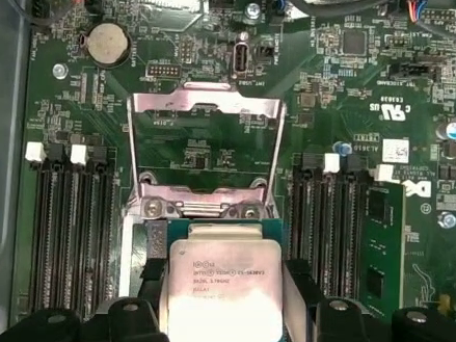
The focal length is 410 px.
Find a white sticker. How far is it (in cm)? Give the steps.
Pixel: (394, 149)
Edge pixels: (382, 151), (408, 151)
Size in the image = 408 - 382 = 26 px
True size ≈ 1.3 cm
Distance = focal length × true size / size in the image = 410 × 1.3 / 26 = 20.5 cm
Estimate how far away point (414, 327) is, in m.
0.10
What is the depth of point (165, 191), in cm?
19.8
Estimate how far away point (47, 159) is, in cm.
19.4
